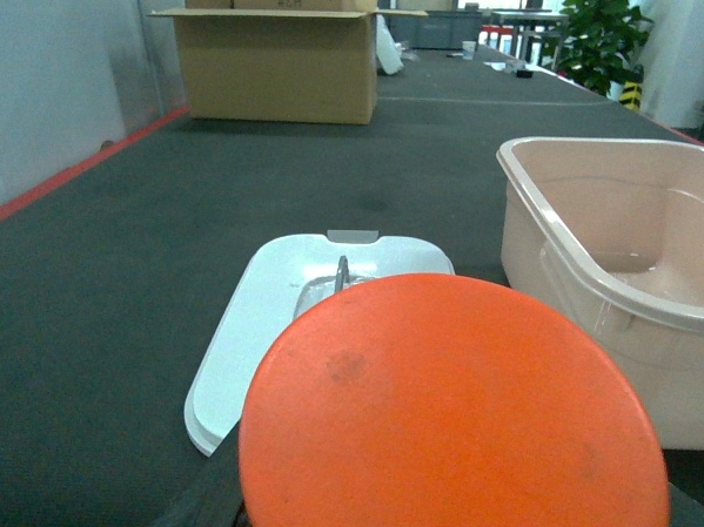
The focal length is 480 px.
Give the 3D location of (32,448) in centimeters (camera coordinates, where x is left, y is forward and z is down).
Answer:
(23.1, 34.6, 13.5)

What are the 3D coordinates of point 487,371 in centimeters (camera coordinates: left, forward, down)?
(-1.9, 6.6, 1.5)

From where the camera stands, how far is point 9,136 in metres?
0.772

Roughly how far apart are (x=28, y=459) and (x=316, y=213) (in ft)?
1.550

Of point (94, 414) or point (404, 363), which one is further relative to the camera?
point (94, 414)

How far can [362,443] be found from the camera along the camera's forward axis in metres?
0.063

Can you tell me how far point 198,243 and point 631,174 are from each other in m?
0.525

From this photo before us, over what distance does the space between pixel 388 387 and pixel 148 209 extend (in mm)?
740

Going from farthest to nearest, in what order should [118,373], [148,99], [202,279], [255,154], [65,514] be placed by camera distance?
[148,99]
[255,154]
[202,279]
[118,373]
[65,514]

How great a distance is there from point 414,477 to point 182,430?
1.128ft

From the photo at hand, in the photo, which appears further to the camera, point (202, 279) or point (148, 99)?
point (148, 99)

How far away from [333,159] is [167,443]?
694mm

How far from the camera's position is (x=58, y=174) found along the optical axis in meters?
0.883

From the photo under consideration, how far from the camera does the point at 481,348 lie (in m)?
0.066

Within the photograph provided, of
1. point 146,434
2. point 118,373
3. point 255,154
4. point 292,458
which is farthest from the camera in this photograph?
point 255,154

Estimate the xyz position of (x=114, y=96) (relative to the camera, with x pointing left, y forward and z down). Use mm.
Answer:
(518, 1061, -365)

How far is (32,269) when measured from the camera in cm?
57.2

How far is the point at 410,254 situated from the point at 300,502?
51.7 centimetres

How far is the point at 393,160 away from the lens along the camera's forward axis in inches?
37.15

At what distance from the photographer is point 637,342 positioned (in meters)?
0.261

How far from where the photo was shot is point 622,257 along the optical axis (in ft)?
1.751

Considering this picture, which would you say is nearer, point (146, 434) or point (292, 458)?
point (292, 458)

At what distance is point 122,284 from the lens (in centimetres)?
54.2
